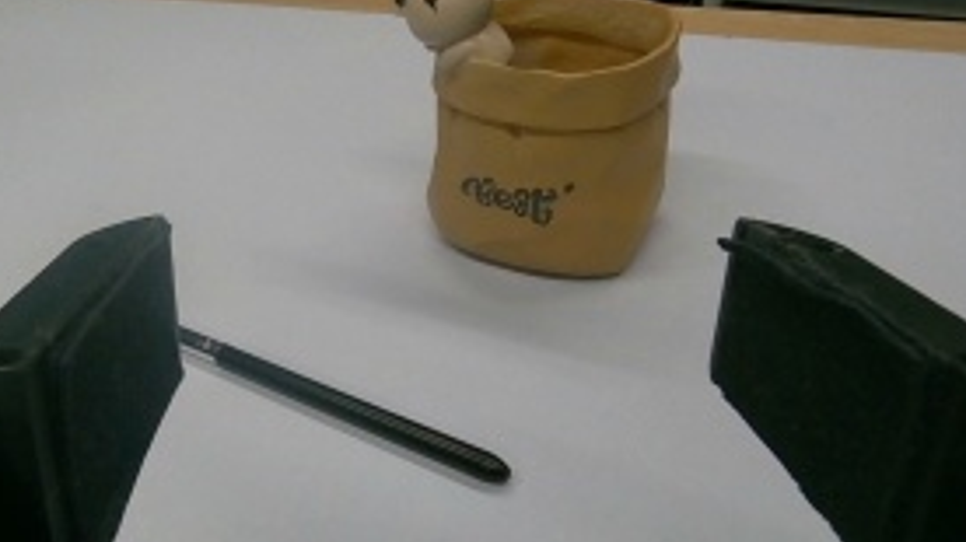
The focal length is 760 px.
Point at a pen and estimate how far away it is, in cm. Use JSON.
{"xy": [400, 431], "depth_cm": 21.2}
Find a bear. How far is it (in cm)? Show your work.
Pixel: (446, 1)
Endpoints: (410, 25), (490, 0)
Apparent span = √((490 - 410)² + (25 - 0)²) = 84 px
True span ≈ 2.5 cm
Distance from the camera = focal length × true span / apparent span = 760 × 2.5 / 84 = 22.6 cm
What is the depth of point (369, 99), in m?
0.399
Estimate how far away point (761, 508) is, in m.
0.182
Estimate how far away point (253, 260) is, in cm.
29.5
